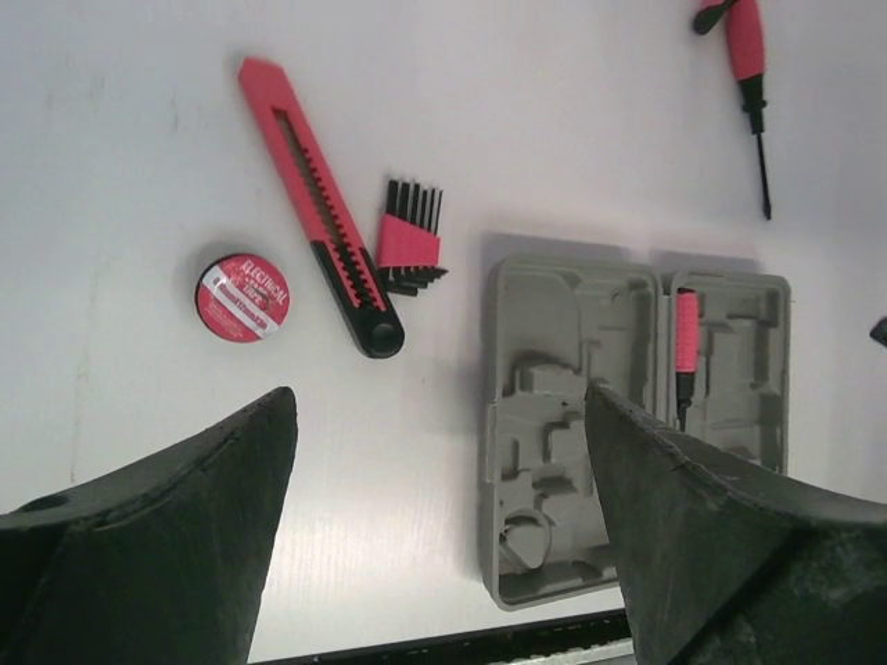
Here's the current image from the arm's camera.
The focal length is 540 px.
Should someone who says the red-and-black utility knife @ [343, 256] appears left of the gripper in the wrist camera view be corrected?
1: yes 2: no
2
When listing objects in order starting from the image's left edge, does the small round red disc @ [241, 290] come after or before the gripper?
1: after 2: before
2
